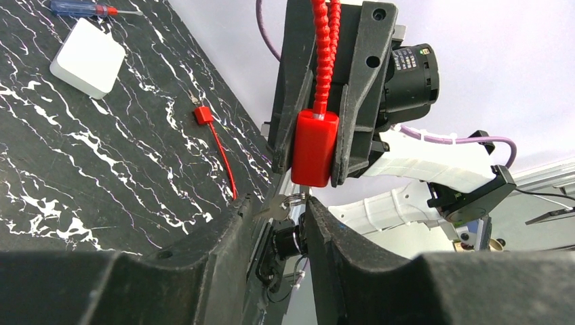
Is the white box near (88, 58) left or right of the robot hand?
[1] right [2] left
Answer: 2
What's the z-distance of the white box near (88, 58) from the camera?
[1] 0.40 m [2] 0.85 m [3] 0.19 m [4] 0.09 m
Answer: 1
